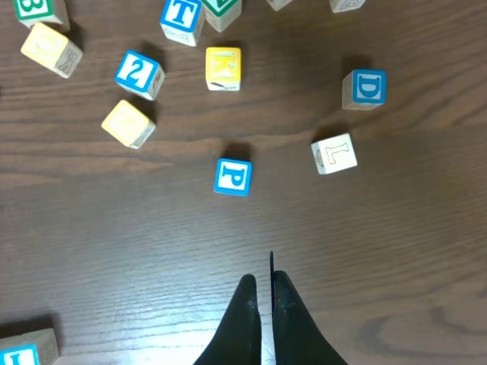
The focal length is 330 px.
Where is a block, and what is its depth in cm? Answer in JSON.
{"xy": [49, 47], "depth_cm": 27.6}
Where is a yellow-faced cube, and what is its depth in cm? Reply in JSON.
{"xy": [128, 125], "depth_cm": 28.2}
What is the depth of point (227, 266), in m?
0.320
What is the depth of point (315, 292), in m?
0.326
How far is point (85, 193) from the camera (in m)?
0.309
